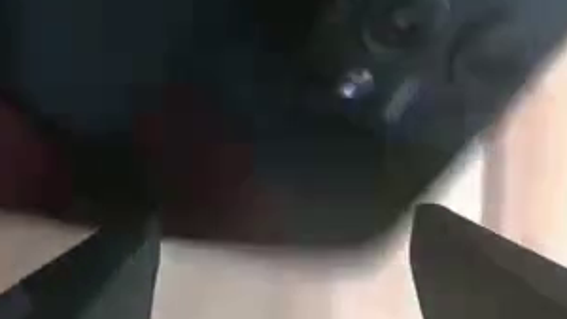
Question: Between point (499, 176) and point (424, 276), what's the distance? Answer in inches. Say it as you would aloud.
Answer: Three inches.

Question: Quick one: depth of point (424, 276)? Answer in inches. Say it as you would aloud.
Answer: Four inches.

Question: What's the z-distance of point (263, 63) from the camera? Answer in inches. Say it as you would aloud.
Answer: Four inches.

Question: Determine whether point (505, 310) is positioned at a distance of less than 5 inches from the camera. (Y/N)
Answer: Y.

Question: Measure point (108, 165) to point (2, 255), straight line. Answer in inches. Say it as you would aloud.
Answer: One inch.

